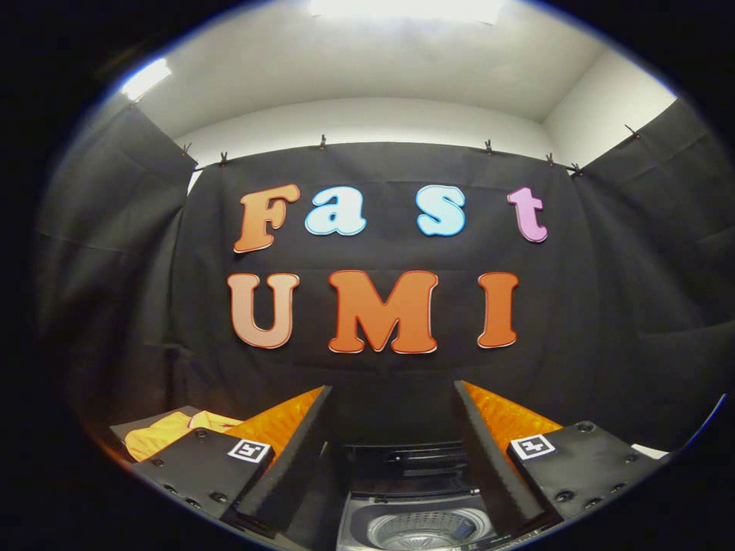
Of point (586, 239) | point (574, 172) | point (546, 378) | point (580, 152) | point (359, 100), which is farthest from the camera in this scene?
point (359, 100)

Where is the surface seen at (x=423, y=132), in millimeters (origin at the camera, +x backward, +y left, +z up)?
(-1761, -446, 1434)

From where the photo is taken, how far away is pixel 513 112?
176.5 centimetres

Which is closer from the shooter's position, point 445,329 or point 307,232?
point 445,329

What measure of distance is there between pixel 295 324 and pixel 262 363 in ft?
0.778

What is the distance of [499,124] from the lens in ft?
5.841

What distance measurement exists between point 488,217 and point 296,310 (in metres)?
0.879

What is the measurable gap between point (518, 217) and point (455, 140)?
1339 mm

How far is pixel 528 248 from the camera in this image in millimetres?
879

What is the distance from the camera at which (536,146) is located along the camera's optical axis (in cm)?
171.1

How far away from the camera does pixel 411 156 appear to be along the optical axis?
1.040 metres

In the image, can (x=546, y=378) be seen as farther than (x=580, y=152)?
No

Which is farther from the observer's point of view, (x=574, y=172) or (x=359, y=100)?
(x=359, y=100)

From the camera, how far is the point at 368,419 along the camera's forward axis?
0.773 metres

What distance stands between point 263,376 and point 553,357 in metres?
1.196

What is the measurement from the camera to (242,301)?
0.895 meters

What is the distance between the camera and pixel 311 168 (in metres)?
1.041

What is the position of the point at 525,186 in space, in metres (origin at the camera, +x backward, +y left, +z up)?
(-0.963, -0.768, 0.521)

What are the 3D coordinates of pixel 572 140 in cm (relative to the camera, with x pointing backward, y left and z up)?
(-133.3, -188.1, 152.8)

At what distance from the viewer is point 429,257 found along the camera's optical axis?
34.87 inches

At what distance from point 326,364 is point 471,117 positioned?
2.667 m

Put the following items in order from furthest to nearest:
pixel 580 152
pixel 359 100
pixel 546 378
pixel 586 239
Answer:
pixel 359 100
pixel 580 152
pixel 586 239
pixel 546 378

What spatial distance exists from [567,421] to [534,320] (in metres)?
0.693
